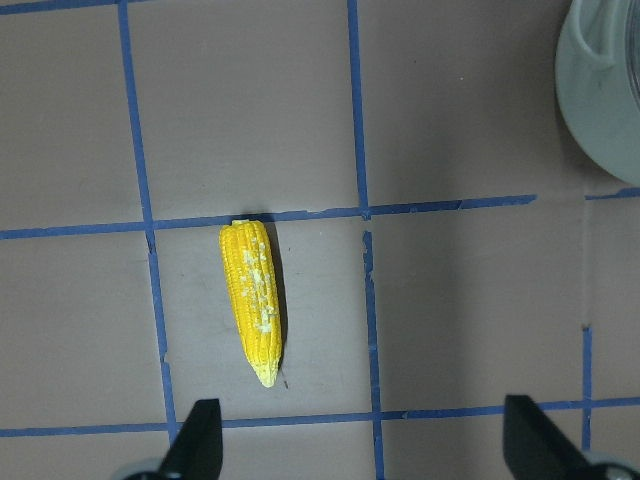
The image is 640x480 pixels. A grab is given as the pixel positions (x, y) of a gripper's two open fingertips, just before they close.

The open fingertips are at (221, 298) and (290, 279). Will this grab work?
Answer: Yes

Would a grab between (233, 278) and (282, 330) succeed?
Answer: No

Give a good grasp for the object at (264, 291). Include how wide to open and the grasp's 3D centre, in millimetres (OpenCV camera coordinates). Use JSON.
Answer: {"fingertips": [[226, 308], [288, 300]], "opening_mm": 70, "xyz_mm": [-75, 73, 517]}

